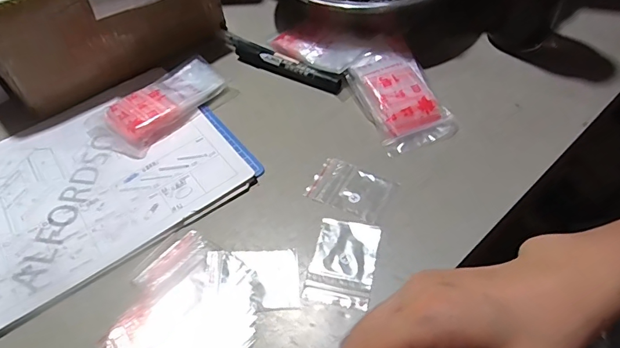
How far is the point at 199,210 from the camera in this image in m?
0.369

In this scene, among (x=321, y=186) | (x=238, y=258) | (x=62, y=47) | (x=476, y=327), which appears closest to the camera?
(x=476, y=327)

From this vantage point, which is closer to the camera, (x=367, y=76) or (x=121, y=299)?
(x=121, y=299)

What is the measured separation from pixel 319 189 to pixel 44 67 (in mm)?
308

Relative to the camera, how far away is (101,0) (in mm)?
415

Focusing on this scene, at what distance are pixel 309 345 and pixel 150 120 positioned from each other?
26.2cm

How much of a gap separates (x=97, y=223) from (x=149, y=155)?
0.082 m

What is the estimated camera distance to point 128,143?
1.361 ft

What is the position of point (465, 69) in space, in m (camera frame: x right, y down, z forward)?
(0.170, -0.114, 0.472)

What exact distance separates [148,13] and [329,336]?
15.50 inches

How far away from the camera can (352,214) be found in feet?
1.181

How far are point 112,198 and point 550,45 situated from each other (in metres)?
0.498

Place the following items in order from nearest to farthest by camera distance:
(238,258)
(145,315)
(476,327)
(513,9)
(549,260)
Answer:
(476,327) → (549,260) → (145,315) → (238,258) → (513,9)

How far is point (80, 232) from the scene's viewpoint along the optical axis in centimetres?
36.4

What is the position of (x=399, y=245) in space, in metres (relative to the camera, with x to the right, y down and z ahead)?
(0.071, 0.056, 0.342)

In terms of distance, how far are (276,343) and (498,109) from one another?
313mm

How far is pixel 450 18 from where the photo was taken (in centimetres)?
53.3

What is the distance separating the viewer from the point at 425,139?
40.7 cm

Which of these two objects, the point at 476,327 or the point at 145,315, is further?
the point at 145,315

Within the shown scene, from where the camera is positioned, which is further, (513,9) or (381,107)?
(513,9)

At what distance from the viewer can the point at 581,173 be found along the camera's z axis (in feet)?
2.809

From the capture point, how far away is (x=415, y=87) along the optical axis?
1.400ft

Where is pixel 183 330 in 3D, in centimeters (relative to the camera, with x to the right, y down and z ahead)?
(-8.8, 10.9, 30.0)
